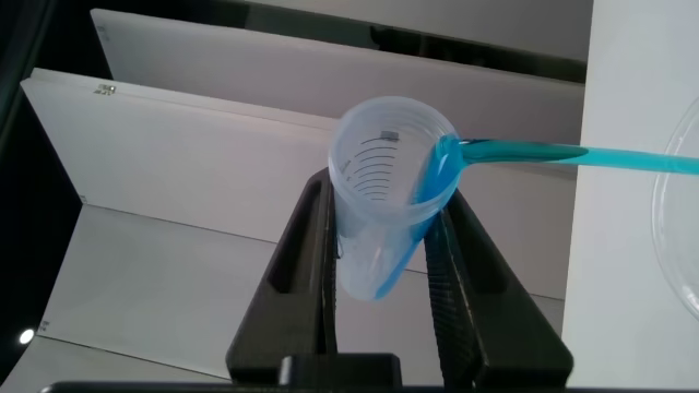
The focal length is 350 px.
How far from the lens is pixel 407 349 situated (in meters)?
0.96

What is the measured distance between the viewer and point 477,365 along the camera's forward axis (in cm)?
6.8

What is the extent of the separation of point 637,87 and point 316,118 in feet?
2.07

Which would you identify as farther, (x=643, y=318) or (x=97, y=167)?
(x=97, y=167)

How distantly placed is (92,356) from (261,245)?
0.58m

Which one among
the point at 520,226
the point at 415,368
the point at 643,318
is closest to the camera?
the point at 643,318

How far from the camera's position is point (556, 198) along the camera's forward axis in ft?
2.60

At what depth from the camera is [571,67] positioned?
132.6 centimetres

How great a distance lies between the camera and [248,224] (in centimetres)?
104.8

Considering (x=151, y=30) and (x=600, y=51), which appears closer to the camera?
(x=600, y=51)

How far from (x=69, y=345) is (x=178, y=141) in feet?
2.35

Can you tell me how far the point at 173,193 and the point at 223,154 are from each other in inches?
9.90

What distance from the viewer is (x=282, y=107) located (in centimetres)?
105.0

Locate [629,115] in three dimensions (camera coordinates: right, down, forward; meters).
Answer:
(0.220, -0.061, 0.268)

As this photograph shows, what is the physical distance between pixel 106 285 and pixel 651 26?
1.31 meters

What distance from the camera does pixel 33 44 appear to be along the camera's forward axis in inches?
64.06

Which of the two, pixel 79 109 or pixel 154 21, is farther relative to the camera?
pixel 154 21

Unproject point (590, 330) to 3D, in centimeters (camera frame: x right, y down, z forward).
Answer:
(18.9, 10.3, 26.8)

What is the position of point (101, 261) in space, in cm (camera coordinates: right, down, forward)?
(-75.1, 20.6, 108.5)

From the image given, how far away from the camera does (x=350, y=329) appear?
979mm

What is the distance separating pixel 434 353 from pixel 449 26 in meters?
1.11

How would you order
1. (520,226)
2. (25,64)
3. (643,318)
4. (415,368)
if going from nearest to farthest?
(643,318), (520,226), (415,368), (25,64)

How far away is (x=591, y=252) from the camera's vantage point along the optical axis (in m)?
0.28
